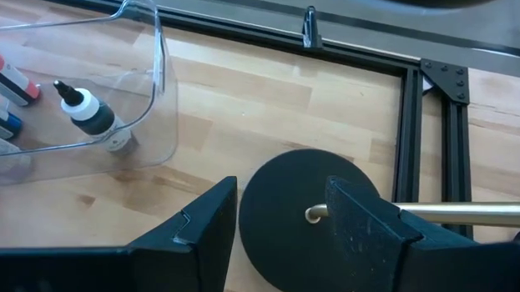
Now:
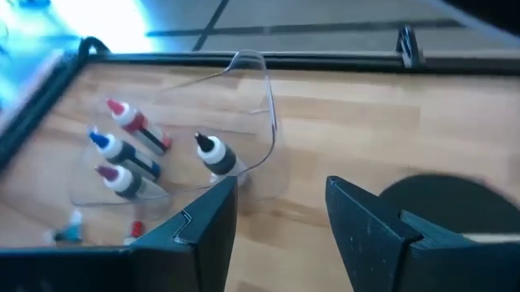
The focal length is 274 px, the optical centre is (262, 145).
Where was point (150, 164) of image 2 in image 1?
[5, 117]
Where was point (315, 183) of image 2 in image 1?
[204, 153]
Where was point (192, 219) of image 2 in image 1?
on the gripper
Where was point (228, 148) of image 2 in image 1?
[103, 105]
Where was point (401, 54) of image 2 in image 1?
[302, 34]
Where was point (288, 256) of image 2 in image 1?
hidden
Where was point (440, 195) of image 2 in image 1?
[312, 169]
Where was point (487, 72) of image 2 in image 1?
[368, 64]
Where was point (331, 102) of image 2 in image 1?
[232, 72]
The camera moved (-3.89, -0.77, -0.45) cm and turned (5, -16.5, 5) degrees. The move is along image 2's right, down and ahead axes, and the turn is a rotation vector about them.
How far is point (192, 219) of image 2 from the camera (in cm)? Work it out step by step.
Match in image 1: it moves with the camera, so can't triangulate
Estimated depth ≈ 7.0 cm
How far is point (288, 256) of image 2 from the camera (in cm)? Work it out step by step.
Match in image 1: hidden, so can't triangulate
Estimated depth ≈ 31.0 cm
